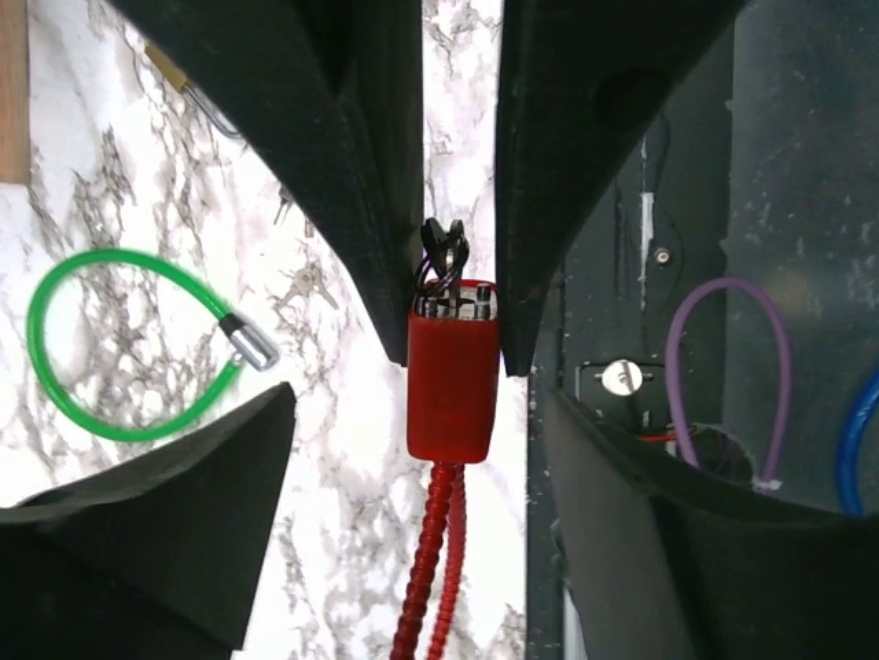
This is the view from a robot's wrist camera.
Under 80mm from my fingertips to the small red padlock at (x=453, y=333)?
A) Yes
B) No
A
